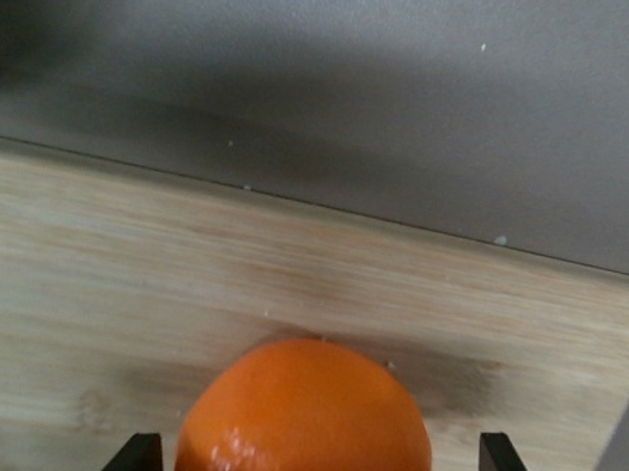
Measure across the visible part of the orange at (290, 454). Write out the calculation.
True size ~ 6.5 cm
Endpoints: (178, 454), (429, 454)
Size in pixels = 429 - 178 = 251 px
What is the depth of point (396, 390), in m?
0.152
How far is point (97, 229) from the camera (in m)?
0.157
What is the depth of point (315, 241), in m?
0.163
